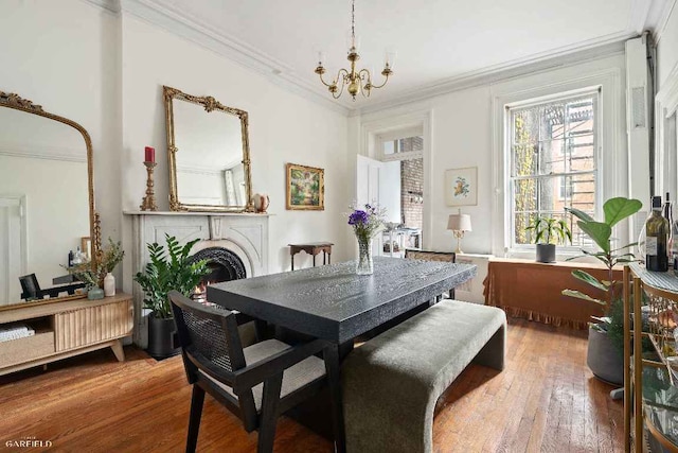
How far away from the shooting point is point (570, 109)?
396cm

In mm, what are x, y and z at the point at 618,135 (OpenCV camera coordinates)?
(3026, -988, 3508)

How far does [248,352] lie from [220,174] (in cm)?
240

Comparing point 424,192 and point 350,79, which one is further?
point 424,192

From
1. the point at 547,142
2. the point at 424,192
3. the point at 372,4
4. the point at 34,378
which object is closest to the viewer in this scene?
the point at 34,378

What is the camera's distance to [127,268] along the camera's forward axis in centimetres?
292

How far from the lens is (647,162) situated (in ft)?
10.5

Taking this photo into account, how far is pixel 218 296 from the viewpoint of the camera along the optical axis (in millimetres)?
1767

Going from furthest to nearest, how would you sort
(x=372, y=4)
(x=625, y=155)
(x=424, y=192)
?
(x=424, y=192)
(x=625, y=155)
(x=372, y=4)

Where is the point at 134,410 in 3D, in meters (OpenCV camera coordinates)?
(-1.24, 1.11, 1.95)

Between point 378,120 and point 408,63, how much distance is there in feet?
4.43

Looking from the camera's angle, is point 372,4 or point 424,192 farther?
point 424,192

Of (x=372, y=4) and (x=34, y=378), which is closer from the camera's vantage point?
(x=34, y=378)

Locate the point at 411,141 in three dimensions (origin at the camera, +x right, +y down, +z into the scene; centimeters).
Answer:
(138, -161, 615)

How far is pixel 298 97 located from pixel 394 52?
8.84 ft

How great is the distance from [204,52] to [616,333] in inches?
170

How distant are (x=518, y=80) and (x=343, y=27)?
94.5 inches

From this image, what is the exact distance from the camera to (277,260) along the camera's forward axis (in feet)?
14.4

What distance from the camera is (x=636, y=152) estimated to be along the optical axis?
129 inches

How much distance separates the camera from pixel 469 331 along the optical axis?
1.92 meters

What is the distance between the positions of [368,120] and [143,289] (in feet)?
13.6

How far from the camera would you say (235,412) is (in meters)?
1.26

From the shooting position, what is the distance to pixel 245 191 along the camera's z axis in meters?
3.80
